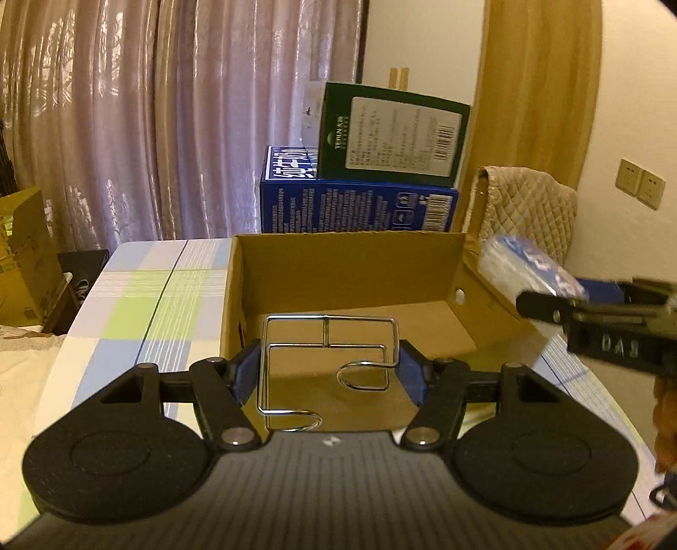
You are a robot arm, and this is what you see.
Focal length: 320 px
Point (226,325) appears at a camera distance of 0.249m.
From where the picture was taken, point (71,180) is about 1.098m away.
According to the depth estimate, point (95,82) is 0.904m from the camera.
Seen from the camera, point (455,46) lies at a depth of 0.585m.
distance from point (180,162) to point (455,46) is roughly 1.157m
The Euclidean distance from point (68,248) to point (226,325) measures 1.687m.
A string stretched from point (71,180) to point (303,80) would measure 1.192m.
